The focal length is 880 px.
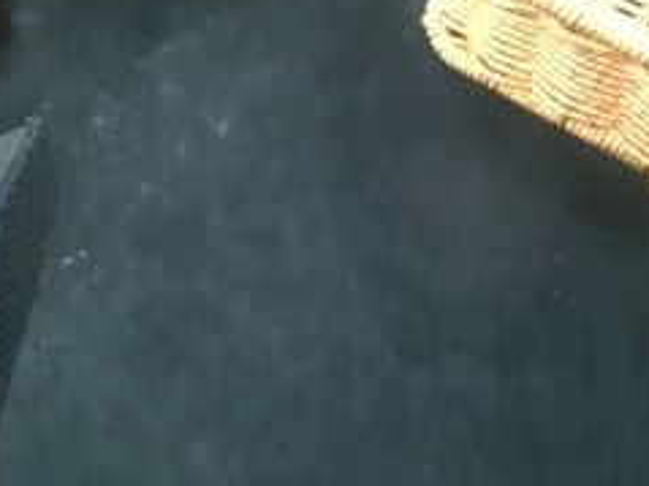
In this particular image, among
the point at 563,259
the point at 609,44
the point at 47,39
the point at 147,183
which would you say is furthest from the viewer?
the point at 47,39

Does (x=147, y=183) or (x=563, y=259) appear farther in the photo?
(x=147, y=183)

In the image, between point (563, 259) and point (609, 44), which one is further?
point (563, 259)

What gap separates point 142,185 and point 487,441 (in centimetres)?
15.1

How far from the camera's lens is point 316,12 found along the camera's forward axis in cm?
34.0

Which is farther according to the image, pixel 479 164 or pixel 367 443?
pixel 479 164

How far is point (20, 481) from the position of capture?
293 millimetres

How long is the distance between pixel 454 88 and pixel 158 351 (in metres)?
0.140

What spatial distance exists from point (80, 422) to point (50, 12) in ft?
0.562

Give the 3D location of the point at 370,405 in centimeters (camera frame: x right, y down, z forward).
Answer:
(1.5, 5.2, 28.5)

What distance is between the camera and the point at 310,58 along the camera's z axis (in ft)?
1.093

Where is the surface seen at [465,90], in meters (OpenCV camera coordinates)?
(0.051, -0.055, 0.318)

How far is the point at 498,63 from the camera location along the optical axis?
0.991 ft

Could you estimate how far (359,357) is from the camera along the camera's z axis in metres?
0.291

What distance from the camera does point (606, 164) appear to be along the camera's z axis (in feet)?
0.986

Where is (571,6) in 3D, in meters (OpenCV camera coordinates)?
(0.070, -0.067, 0.248)

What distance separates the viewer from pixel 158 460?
0.289 metres

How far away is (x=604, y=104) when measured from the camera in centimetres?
28.0

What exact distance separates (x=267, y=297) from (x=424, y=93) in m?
0.094

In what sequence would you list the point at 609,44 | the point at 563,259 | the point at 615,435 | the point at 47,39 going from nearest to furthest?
the point at 609,44 → the point at 615,435 → the point at 563,259 → the point at 47,39

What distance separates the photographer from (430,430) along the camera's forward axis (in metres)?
0.279

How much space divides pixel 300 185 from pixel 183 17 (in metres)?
0.091

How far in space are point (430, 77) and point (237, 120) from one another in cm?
7.3
